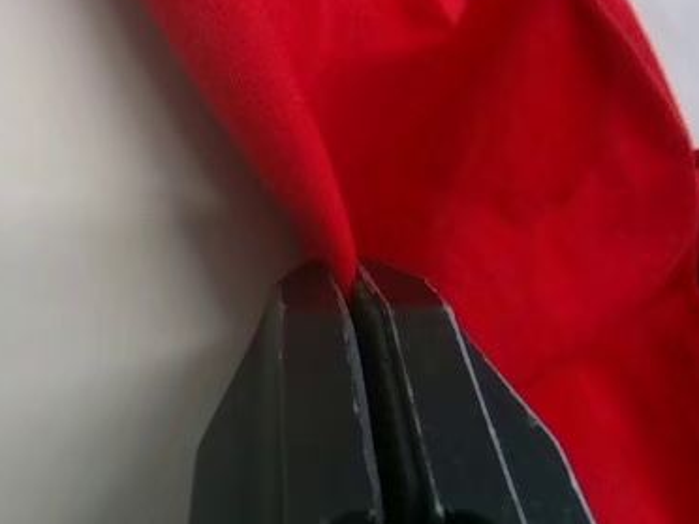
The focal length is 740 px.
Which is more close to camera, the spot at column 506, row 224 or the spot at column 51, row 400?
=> Checking the spot at column 506, row 224 against the spot at column 51, row 400, the one with less depth is the spot at column 51, row 400.
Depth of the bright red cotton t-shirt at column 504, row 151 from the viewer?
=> The distance from the camera to the bright red cotton t-shirt at column 504, row 151 is 110 millimeters.
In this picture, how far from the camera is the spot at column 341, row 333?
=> The spot at column 341, row 333 sits 72 millimeters from the camera.
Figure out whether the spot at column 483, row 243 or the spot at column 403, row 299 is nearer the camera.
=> In this photo, of the spot at column 403, row 299 and the spot at column 483, row 243, the one closer to the camera is the spot at column 403, row 299.
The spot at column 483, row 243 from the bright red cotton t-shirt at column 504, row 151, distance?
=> The 3D distance between the spot at column 483, row 243 and the bright red cotton t-shirt at column 504, row 151 comes to 14 millimeters.
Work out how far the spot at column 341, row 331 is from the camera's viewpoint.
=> From the lens, the spot at column 341, row 331 is about 72 millimeters away.
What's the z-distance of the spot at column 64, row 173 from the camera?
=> The spot at column 64, row 173 has a depth from the camera of 92 millimeters.
